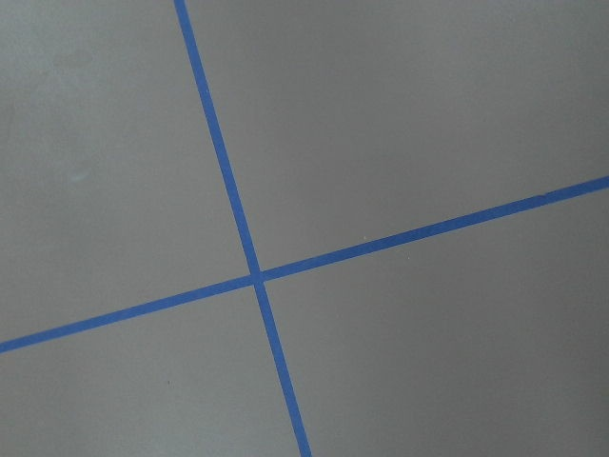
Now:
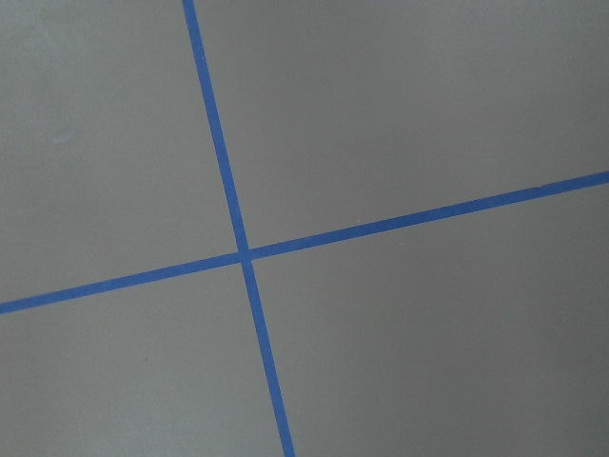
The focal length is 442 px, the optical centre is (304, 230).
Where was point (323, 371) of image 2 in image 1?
[339, 387]
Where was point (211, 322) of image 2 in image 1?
[228, 343]
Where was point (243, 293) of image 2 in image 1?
[257, 314]
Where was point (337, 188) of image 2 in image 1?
[342, 208]
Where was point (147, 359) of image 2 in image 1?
[169, 382]
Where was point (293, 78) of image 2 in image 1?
[293, 104]
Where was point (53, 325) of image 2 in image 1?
[80, 353]
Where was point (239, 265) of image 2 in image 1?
[252, 287]
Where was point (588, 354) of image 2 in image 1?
[605, 359]
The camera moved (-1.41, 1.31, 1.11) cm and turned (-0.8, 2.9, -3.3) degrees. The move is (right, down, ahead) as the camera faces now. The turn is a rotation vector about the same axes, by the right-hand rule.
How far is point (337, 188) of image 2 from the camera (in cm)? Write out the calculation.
Match in image 1: (342, 208)
Lens distortion: small
Without the rotation = (342, 208) rotated by (0.8, -2.9, 3.3) degrees = (321, 203)
Disparity in x = 321 - 337 = -16 px
Pixels from centre = 321 - 304 = 17 px
Depth = (focal length × move right - pixels from centre × move ahead) / disparity = (442 × (-1.41) - 17 × 1.11) / (-16) = (-623.22 - 18.87) / (-16) = -642.09 / (-16) = 40.1 cm
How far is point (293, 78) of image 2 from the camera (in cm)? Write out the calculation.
Match in image 1: (293, 104)
Lens distortion: small
Without the rotation = (293, 104) rotated by (0.8, -2.9, 3.3) degrees = (278, 96)
Disparity in y = 96 - 78 = 18 px
Pixels from centre = 96 - 230 = -134 px
Depth = (focal length × move down - pixels from centre × move ahead) / disparity = (442 × 1.31 - (-134) × 1.11) / 18 = (579.02 - (-148.74)) / 18 = 727.76 / 18 = 40.4 cm
